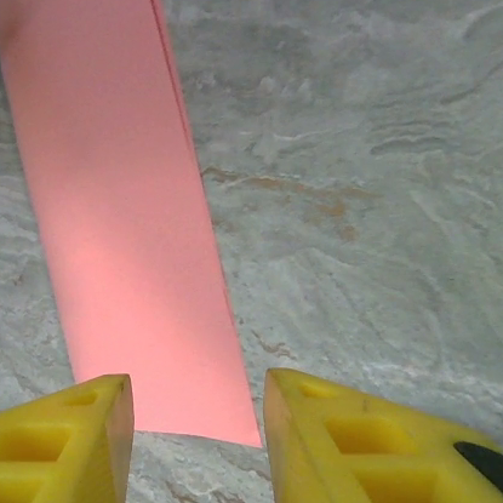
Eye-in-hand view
Q: How far forward along the approach axis does the pink paper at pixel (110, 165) sit relative to the gripper's fingertips? [mm]
A: Roughly 106 millimetres.
Q: how much to move the arm left or right and up or down so it lines up with the pink paper
[mm]
A: Left 33 millimetres, then up 11 millimetres.
